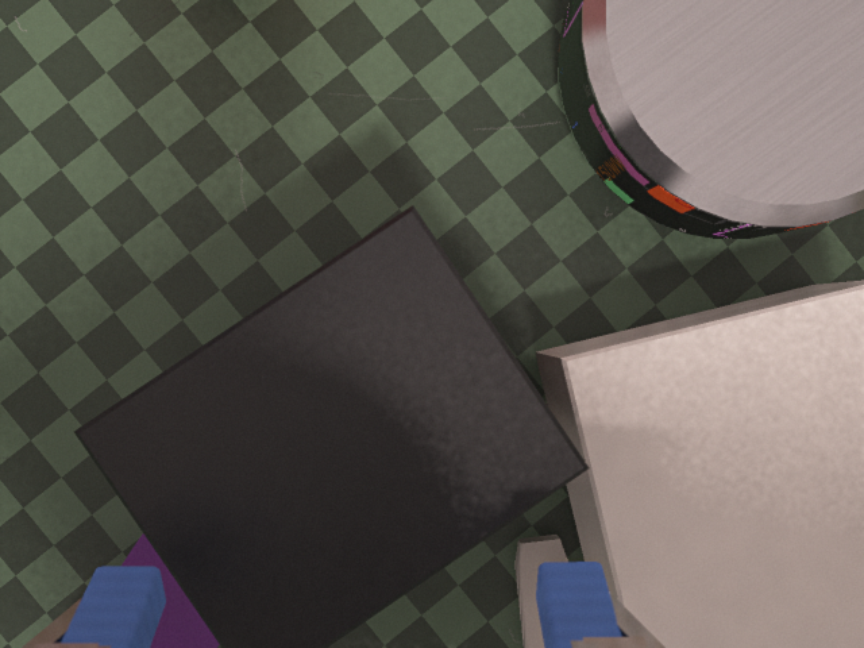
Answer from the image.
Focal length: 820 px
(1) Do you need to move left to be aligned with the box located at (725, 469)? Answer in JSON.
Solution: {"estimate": false}
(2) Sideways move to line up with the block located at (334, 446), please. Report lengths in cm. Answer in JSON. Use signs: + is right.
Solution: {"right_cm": -0.4}
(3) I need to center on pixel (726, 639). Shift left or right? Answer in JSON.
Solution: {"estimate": "right"}
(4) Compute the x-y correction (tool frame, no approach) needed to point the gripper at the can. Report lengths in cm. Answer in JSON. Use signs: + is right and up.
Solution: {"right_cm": 7.3, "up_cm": 5.2}
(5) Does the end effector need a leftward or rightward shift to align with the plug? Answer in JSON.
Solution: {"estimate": "right"}
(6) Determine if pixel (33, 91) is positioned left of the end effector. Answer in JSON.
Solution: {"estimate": true}
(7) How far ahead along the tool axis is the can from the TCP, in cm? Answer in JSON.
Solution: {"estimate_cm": 7.8}
